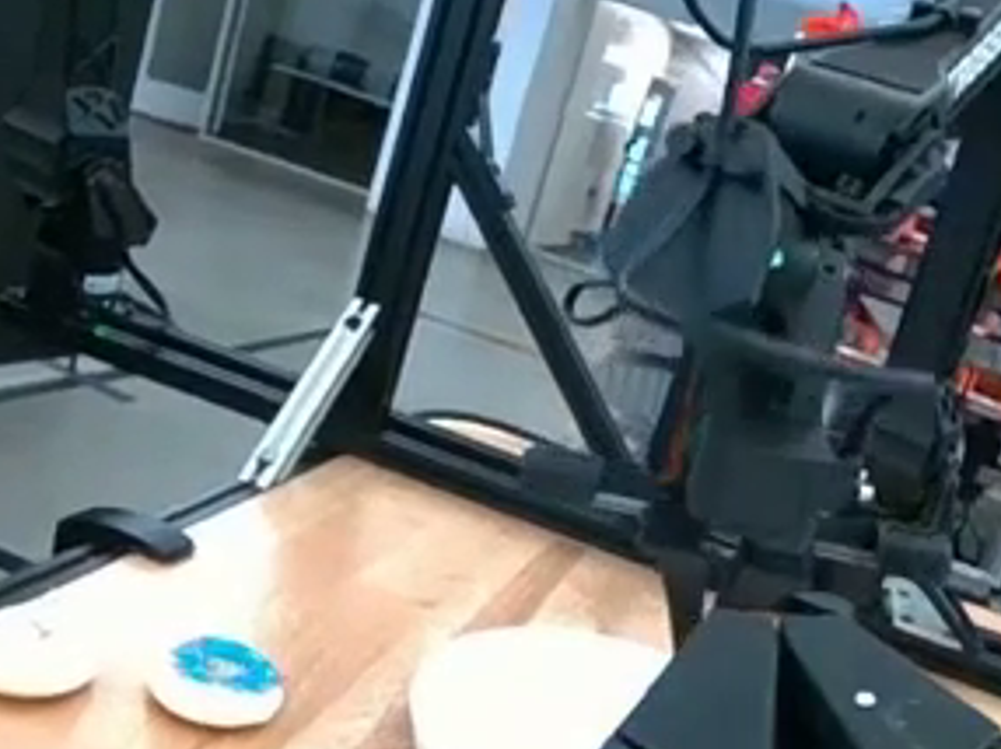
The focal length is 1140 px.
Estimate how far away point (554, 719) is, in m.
0.50
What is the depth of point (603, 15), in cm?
463.9
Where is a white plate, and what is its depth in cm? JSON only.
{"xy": [526, 694], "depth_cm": 51.3}
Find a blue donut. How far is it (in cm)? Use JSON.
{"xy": [215, 663], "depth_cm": 45.1}
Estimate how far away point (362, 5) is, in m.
4.50
